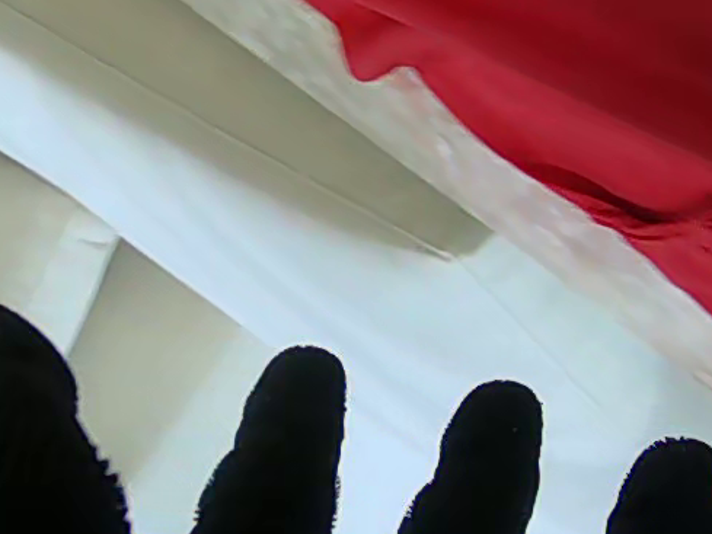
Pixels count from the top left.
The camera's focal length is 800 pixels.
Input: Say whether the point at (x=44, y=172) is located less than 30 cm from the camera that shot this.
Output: No.
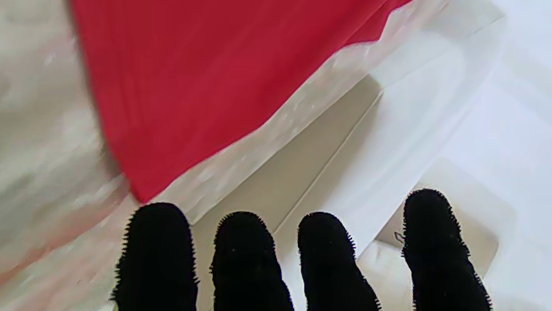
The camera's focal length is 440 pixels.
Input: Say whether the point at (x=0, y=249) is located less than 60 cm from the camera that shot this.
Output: Yes.
